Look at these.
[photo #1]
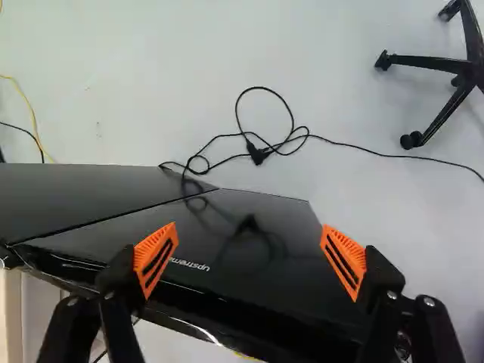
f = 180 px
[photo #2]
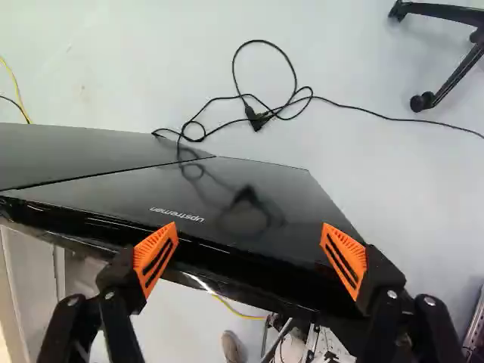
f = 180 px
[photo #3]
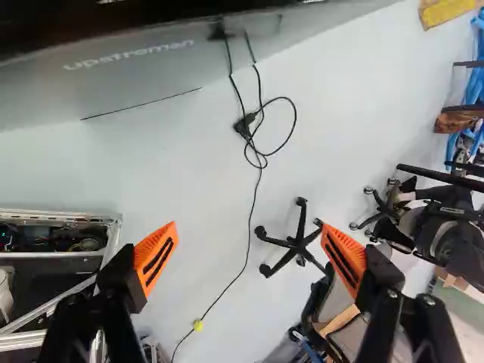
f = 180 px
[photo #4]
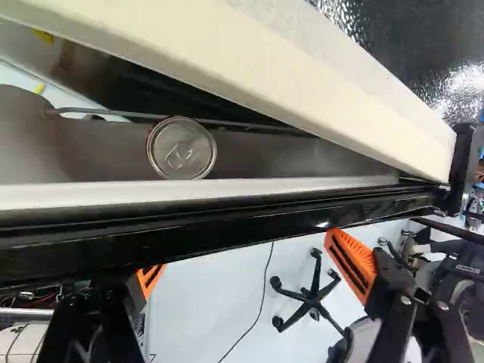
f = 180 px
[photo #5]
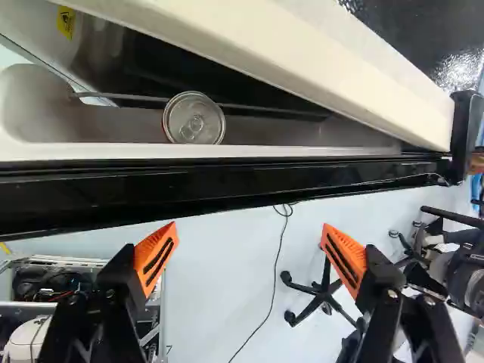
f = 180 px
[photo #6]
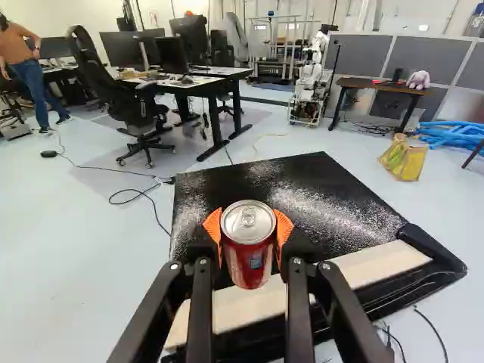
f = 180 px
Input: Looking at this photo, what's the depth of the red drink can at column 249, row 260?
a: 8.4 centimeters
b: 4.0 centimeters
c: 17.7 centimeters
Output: c
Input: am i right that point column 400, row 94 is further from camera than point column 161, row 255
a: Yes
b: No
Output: a
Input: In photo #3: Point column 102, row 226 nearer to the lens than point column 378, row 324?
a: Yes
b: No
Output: b
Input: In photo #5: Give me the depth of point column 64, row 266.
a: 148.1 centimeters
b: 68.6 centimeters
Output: b
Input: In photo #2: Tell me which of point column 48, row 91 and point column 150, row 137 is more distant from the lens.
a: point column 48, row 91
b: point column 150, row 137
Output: a
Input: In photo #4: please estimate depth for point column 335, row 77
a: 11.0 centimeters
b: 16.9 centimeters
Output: a
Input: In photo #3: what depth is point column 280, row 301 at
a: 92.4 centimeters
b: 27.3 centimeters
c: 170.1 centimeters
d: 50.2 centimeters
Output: c
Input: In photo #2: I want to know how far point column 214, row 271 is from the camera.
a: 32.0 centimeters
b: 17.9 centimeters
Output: b
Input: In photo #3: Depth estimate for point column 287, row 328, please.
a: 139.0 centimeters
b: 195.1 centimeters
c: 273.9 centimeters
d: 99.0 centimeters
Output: b
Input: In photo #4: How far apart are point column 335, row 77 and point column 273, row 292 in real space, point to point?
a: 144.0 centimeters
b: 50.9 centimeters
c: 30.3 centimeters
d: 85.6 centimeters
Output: a
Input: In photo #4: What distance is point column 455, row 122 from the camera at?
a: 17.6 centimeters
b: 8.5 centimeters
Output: a
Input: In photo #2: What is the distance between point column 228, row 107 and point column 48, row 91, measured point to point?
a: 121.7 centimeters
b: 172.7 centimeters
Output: a
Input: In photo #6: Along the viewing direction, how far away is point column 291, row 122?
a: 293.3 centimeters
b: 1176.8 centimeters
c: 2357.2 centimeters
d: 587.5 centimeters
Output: a
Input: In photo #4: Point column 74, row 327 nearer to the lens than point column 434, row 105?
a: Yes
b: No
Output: a
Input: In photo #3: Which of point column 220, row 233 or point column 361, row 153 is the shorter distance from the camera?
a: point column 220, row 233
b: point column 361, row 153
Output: a
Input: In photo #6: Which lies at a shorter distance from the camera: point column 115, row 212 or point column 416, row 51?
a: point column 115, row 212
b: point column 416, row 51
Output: a
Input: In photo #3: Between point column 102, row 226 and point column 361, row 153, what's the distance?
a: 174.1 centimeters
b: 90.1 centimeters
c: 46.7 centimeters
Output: a
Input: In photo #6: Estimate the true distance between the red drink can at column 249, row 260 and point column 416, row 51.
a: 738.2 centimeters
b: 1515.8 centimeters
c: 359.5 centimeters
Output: c
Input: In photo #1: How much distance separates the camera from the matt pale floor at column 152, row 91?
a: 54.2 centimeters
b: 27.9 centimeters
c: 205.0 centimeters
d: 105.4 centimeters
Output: d
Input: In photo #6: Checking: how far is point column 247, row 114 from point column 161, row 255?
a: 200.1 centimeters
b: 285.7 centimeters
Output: b
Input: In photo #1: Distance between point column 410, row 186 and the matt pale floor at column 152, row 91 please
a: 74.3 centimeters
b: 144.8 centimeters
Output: b
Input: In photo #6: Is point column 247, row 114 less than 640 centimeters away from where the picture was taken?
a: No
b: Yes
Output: b
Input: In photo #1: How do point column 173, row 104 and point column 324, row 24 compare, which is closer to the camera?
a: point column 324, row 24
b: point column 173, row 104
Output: a
